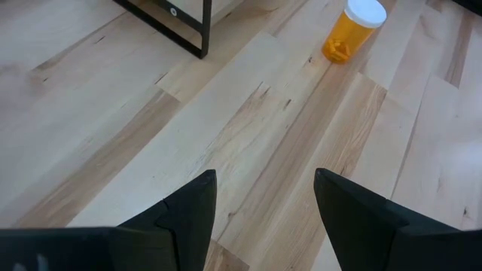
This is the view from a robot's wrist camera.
(1) From the hand camera, give the small yellow bottle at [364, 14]'s vertical offset from the gripper centerline. Measure in inches. Use a full sentence.
Solution: The up/down move of the end effector in its own frame that lines it up with the small yellow bottle is 3.6 inches up.
(2) State whether the small yellow bottle appears left or right of the gripper. Use a full sentence.
Solution: Relative to my fingers, the small yellow bottle is on my right.
(3) How far is the small yellow bottle in front of your fingers, counting only the gripper's forward direction? Measure in inches. Use a full sentence.
Solution: Measured along the approach axis, the fingertips are short of the small yellow bottle by 7.3 inches.
